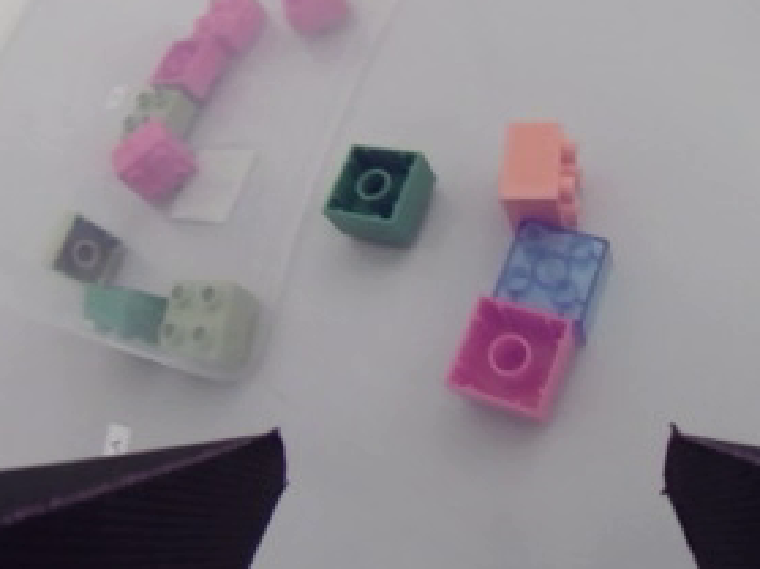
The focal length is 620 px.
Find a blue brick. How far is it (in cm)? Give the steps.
Pixel: (557, 265)
Endpoints: (506, 258), (598, 293)
Apparent size = √((598 − 506)² + (293 − 258)²) = 98 px
Real size ≈ 3.2 cm
Distance from the camera = focal length × real size ÷ apparent size = 620 × 3.2 ÷ 98 = 20.2 cm
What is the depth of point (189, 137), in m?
0.300
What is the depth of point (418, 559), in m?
0.191
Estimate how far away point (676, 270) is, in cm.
20.8
